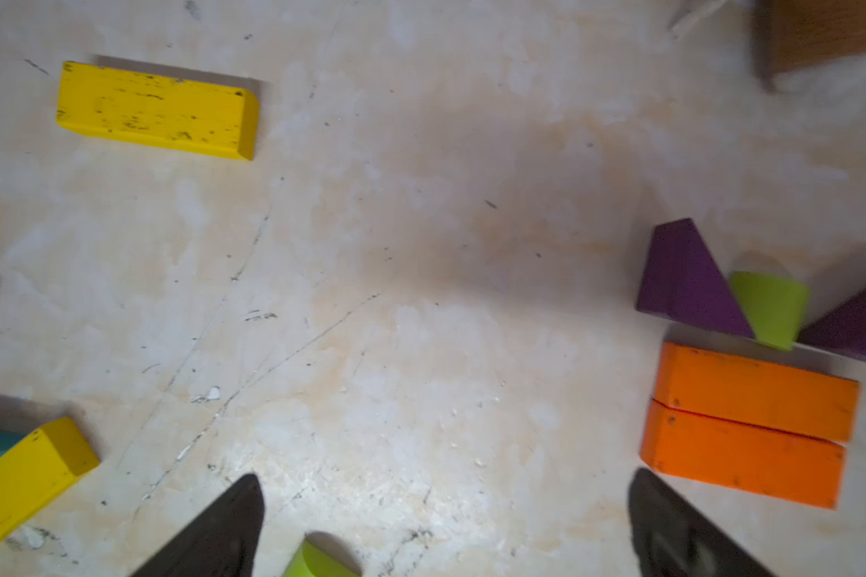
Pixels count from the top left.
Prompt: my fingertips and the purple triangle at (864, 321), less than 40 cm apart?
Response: yes

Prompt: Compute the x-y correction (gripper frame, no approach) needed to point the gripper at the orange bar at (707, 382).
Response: right by 13.4 cm / down by 3.6 cm

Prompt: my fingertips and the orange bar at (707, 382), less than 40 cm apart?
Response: yes

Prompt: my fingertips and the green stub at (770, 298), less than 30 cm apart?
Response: yes

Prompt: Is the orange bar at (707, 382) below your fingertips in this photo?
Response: no

